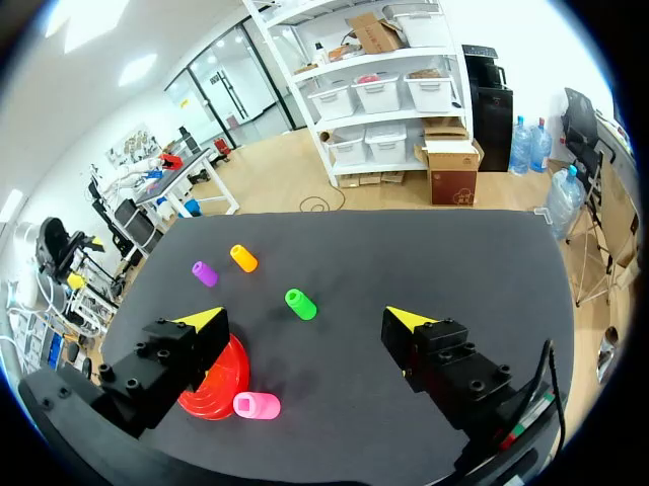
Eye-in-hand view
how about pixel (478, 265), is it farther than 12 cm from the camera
yes
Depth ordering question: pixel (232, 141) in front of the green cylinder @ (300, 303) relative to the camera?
no
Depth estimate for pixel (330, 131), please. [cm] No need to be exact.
roughly 164 cm
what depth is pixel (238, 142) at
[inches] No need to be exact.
roughly 160 in
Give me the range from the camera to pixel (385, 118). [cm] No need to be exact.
roughly 128 cm
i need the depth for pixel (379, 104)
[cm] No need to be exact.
roughly 123 cm
